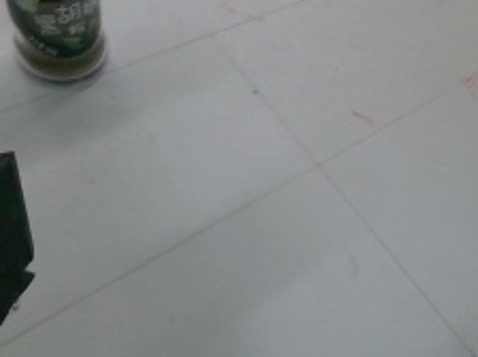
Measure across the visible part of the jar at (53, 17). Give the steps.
Physical size ~ 3.4 cm
Edges: (13, 22), (100, 13)
Size in the image = sqrt((100 - 13)**2 + (22 - 13)**2) = 87 px
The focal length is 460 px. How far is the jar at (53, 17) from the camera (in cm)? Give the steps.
Distance from the camera = focal length * physical size / size in the image = 460 * 3.4 / 87 = 18.0 cm
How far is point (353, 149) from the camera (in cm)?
22.6
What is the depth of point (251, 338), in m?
0.177
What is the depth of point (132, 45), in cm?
23.0
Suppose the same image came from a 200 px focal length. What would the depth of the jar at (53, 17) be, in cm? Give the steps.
Distance from the camera = focal length * physical size / size in the image = 200 * 3.4 / 87 = 7.8 cm
